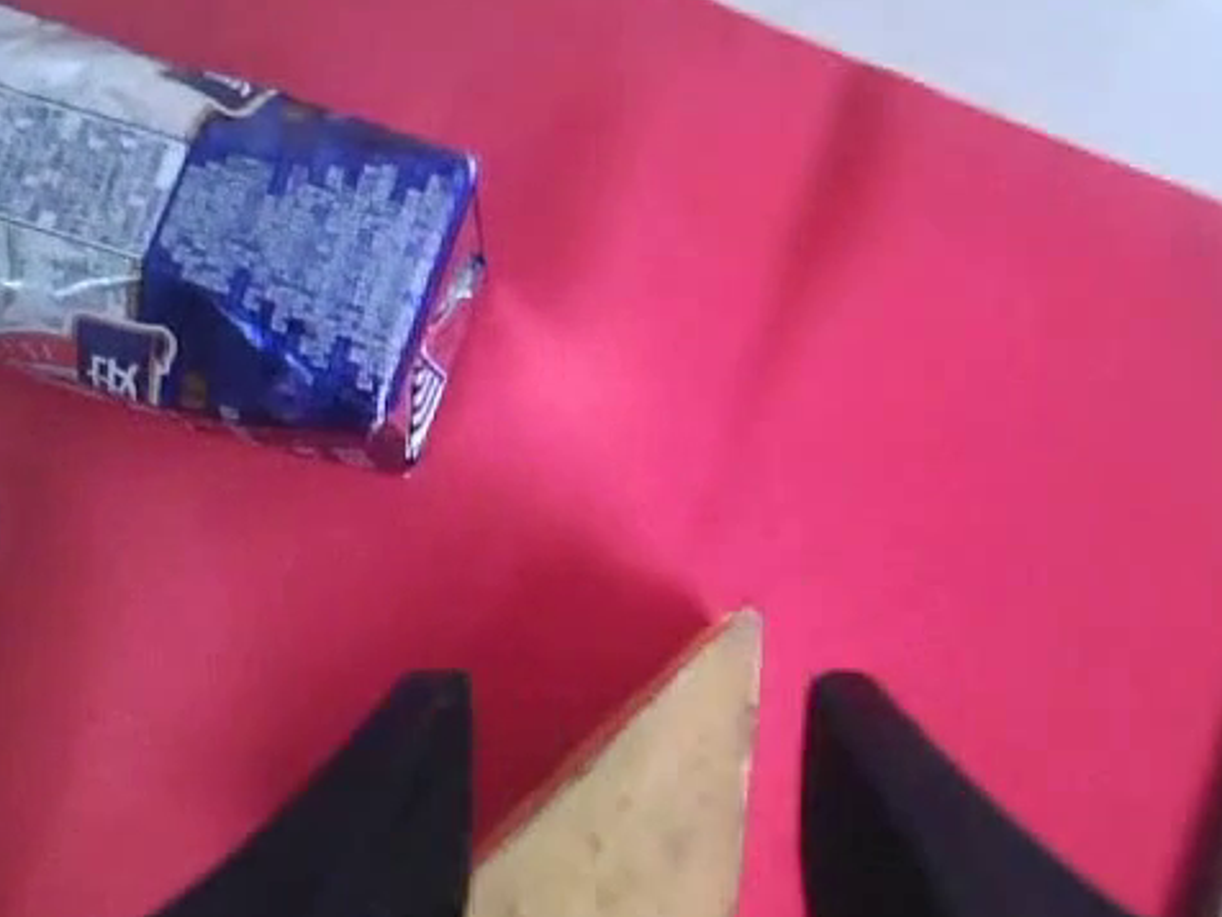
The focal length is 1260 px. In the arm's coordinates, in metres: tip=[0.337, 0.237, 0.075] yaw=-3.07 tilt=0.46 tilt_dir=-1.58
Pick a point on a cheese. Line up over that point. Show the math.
Cheese: pixel (609, 900)
Going straight down, the gripper lands at: (608, 668)
Gap right in the picture ~ -0.001 m
Gap up in the picture ~ -0.027 m
Picture right, in the arm's axes = (cos(yaw), sin(yaw)) = (cos(-3.07), sin(-3.07)) = (-0.997, -0.072)
Picture up, in the arm's axes = (-sin(yaw), cos(yaw)) = (0.072, -0.997)
Move = gap right * picture right + gap up * picture up = -0.001 * (-0.997, -0.072) + (-0.027) * (0.072, -0.997) = (-0.001, 0.027) m
Goal = tip + move = (0.337, 0.237) + (-0.001, 0.027) = (0.336, 0.264) m
Distance to move = sqrt((-0.001)**2 + 0.027**2) = 0.027 m
Already lined up (within 0.02 m)? 0.027 >= 0.02, so no
